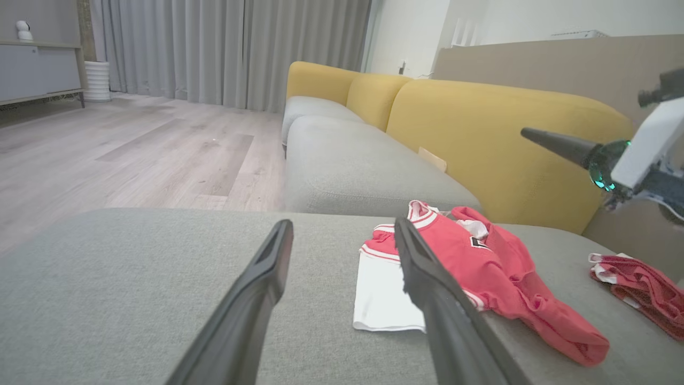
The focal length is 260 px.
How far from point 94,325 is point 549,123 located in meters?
0.932

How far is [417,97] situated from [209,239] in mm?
1298

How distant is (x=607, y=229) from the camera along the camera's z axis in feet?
2.481

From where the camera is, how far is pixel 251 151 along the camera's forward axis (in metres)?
1.867

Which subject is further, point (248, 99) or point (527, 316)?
point (248, 99)

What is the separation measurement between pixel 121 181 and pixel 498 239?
1.473 meters

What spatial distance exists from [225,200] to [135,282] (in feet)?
3.225

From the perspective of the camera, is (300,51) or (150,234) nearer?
(150,234)

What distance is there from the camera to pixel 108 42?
2.799 metres

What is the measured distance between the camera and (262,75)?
3296 mm

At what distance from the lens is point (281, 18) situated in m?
3.065

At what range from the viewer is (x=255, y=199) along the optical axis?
4.068 ft

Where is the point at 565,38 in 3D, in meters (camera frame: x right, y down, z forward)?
(0.867, -0.645, 0.967)

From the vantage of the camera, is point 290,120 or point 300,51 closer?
point 290,120

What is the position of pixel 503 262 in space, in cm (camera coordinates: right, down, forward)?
(20.6, 7.5, 33.2)

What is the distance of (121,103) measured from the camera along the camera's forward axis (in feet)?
8.204

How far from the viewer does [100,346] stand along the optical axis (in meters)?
0.196

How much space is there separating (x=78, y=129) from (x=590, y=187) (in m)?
2.700

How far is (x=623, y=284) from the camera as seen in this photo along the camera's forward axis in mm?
357

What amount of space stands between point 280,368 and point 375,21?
11.849 ft

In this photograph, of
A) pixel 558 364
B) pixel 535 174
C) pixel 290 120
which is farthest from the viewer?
pixel 290 120

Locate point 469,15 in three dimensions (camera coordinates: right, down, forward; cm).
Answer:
(83.1, -122.9, 165.5)

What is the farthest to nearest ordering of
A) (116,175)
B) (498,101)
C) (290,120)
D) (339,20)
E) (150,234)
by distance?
(339,20), (290,120), (116,175), (498,101), (150,234)
